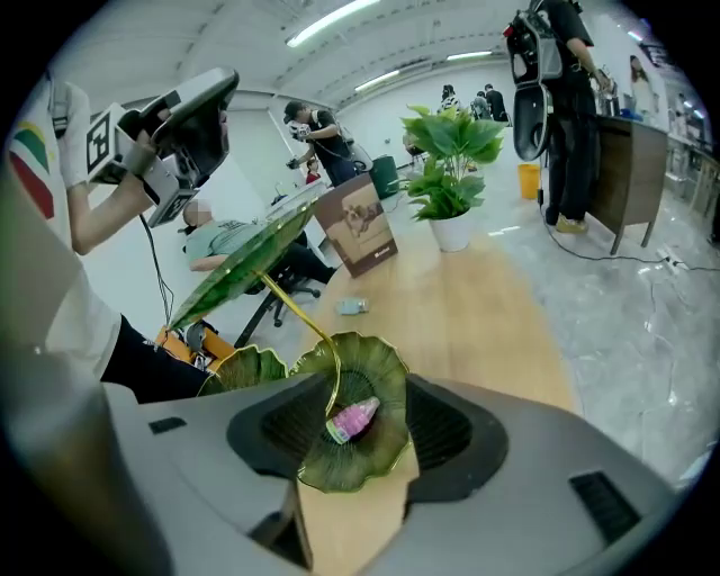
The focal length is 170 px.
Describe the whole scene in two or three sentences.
A wrist or hand-held camera looks over its gripper at a light wooden table in a bright, white-walled room. On and around the table are a leafy plant, a picture of an animal, a small bottle and a decorative piece with large leaf shapes. Several people are in the room, some of them holding or wearing equipment.
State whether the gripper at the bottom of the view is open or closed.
It looks open
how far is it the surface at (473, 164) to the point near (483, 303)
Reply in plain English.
The surface at (473, 164) and the point near (483, 303) are 348.3 cm apart.
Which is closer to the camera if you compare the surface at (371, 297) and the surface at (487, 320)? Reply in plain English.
Checking the surface at (371, 297) against the surface at (487, 320), the one with less depth is the surface at (487, 320).
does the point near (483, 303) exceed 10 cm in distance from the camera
yes
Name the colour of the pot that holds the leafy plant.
White
